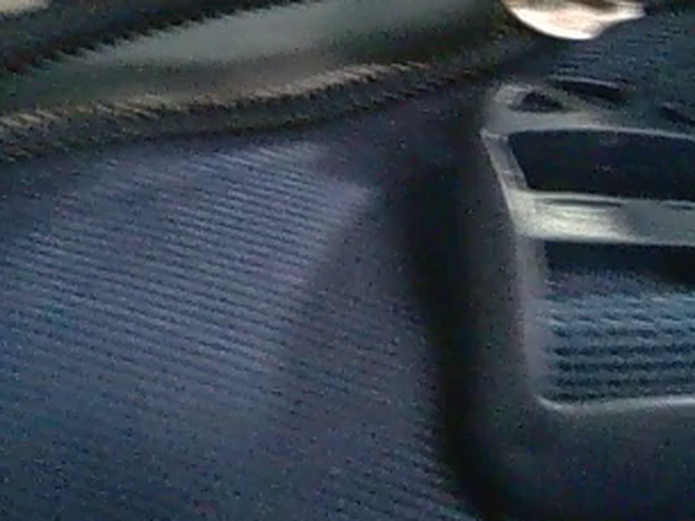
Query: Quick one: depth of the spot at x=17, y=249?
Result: 71 millimetres
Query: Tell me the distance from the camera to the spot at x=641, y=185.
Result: 75 millimetres
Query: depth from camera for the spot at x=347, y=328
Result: 71 millimetres
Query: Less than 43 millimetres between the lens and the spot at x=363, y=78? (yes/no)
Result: no
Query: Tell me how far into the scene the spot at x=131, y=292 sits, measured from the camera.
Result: 69 millimetres
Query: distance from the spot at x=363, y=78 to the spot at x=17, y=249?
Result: 34 millimetres
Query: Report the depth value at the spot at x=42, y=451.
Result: 65 millimetres
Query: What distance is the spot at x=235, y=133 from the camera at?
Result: 76 millimetres
